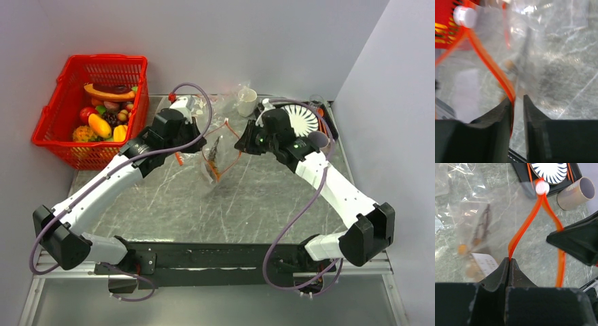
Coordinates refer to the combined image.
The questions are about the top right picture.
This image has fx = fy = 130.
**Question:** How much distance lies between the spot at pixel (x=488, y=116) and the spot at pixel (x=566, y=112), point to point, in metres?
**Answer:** roughly 0.299m

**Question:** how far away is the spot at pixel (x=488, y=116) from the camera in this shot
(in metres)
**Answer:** roughly 0.088m

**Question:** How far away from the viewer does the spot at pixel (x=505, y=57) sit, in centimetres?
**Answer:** roughly 44.9cm

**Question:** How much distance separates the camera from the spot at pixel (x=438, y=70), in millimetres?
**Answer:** roughly 698mm

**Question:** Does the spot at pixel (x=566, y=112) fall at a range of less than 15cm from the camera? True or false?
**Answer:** false

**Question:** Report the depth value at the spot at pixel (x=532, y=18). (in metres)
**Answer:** roughly 0.388m

